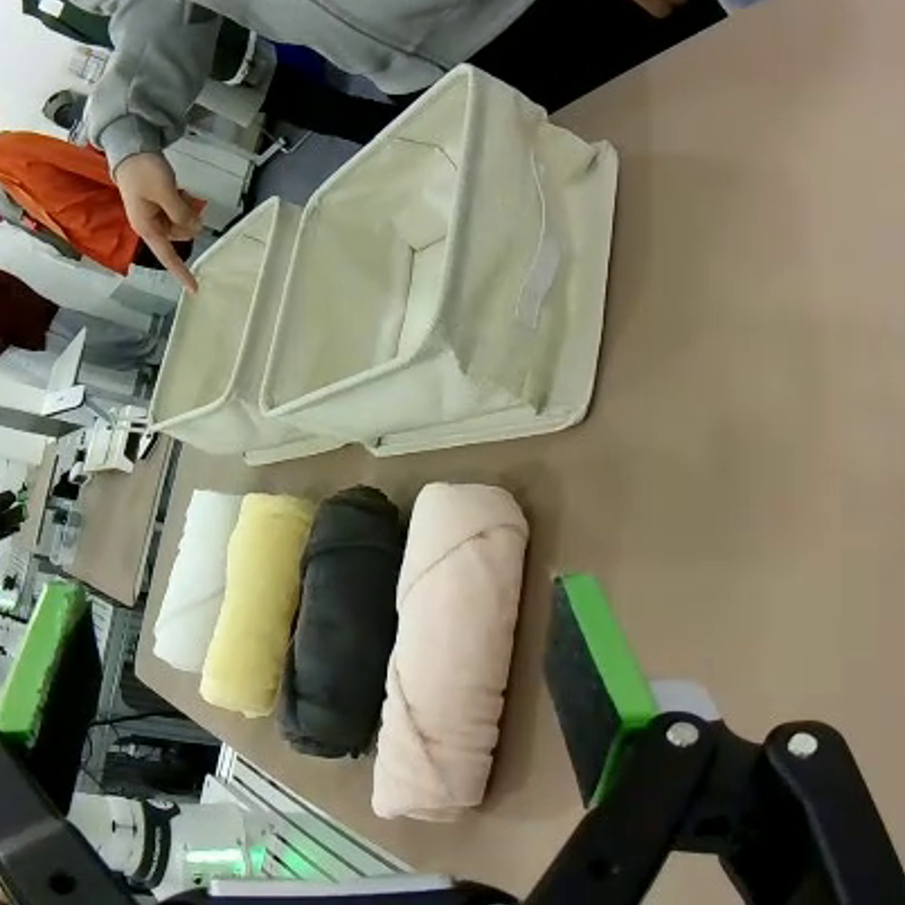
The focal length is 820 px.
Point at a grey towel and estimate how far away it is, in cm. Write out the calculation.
Pixel: (338, 617)
Edge pixels: (321, 758), (367, 487)
Size in the image = √((367 - 321)² + (758 - 487)²) = 275 px
True size ≈ 21.4 cm
Depth = focal length · true size / size in the image = 820 · 21.4 / 275 = 63.8 cm
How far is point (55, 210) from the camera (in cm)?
262.0
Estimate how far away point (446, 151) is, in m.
0.618
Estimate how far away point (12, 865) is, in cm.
7.3
